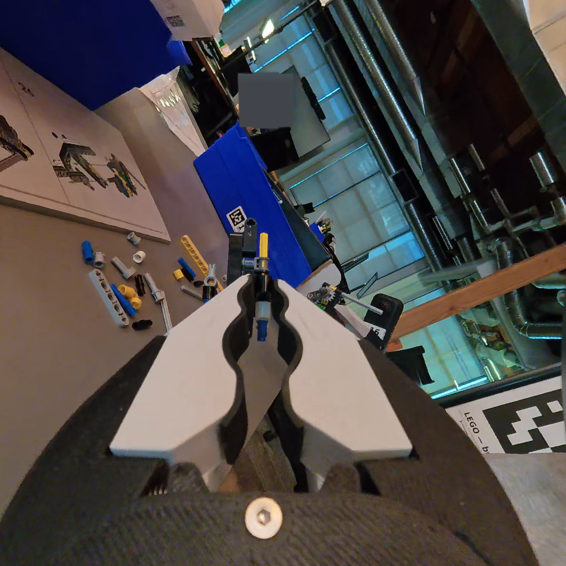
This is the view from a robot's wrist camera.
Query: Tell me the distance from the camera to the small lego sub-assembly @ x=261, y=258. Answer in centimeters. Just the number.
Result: 15.5
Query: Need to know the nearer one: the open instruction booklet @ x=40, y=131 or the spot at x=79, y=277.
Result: spot at x=79, y=277
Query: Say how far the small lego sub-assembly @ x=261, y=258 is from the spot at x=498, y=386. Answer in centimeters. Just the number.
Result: 74.3
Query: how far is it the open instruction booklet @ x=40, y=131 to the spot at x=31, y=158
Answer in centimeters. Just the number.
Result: 3.4
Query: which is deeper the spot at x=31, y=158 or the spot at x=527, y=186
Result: spot at x=527, y=186
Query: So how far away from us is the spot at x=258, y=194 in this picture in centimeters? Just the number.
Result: 51.9
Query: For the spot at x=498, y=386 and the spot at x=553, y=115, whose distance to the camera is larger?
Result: spot at x=553, y=115
